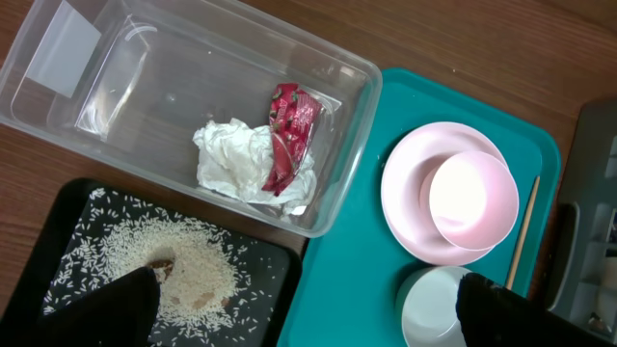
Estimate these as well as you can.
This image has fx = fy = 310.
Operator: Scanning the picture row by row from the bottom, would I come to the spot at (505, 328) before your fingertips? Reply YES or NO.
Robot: YES
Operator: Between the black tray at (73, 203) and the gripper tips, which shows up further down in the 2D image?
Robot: the gripper tips
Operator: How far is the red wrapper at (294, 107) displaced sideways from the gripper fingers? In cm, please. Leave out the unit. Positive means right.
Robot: -1.7
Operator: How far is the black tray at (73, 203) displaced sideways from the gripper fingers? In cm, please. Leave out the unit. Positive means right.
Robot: -26.8
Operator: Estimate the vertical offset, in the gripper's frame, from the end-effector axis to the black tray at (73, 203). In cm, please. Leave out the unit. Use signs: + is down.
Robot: 11.4
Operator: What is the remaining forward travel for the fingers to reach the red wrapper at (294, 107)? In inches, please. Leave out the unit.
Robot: 11.3
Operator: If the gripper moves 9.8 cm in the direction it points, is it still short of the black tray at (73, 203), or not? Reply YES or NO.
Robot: YES
